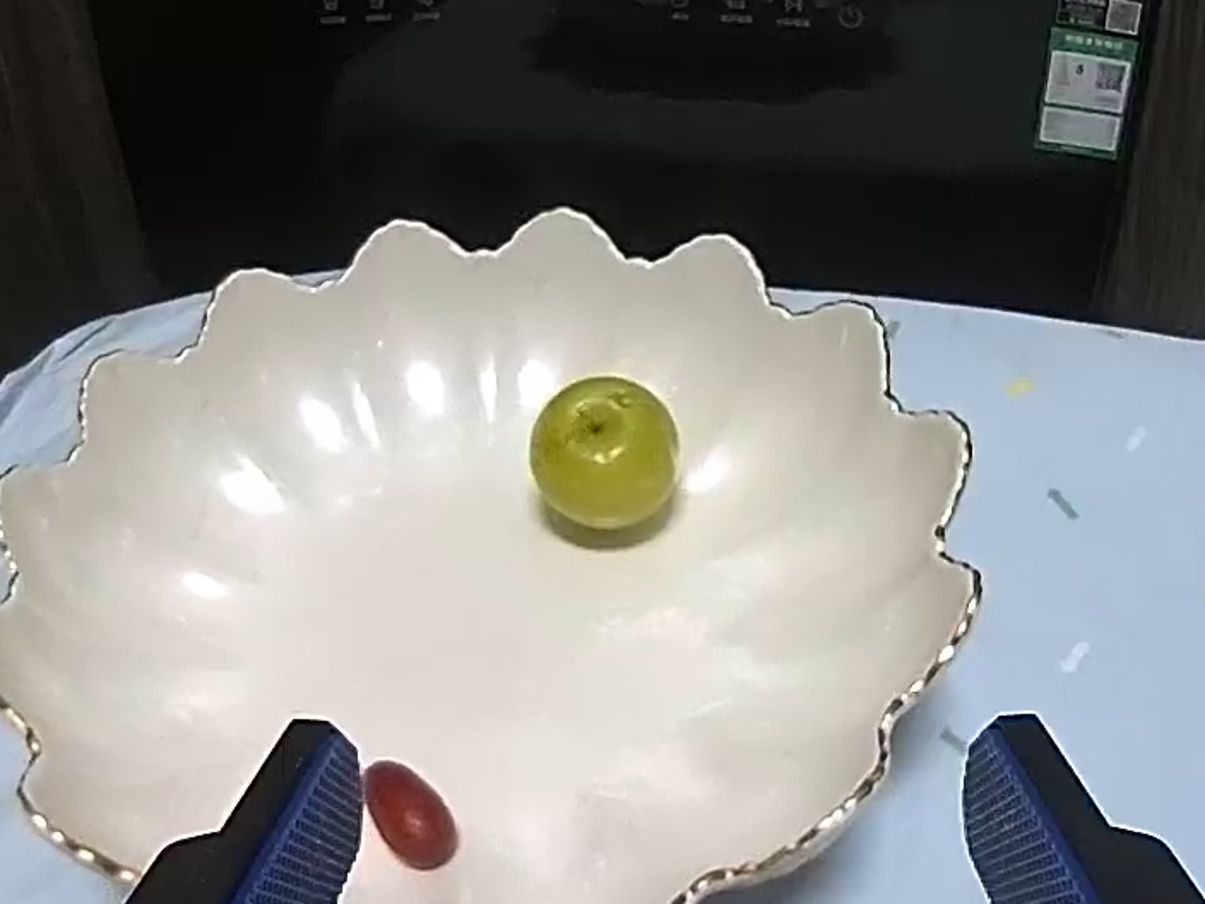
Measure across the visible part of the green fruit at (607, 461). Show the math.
True span ~ 4.7 cm
Endpoints: (529, 461), (680, 461)
Span in pixels = 680 - 529 = 151 px
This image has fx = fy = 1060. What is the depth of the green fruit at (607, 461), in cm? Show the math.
Depth = focal length * true span / span in pixels = 1060 * 4.7 / 151 = 33.0 cm
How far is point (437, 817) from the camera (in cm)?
25.3
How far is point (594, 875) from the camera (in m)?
0.247
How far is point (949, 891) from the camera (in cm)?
25.1
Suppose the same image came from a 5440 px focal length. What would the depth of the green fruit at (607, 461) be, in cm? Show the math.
Depth = focal length * true span / span in pixels = 5440 * 4.7 / 151 = 169.3 cm
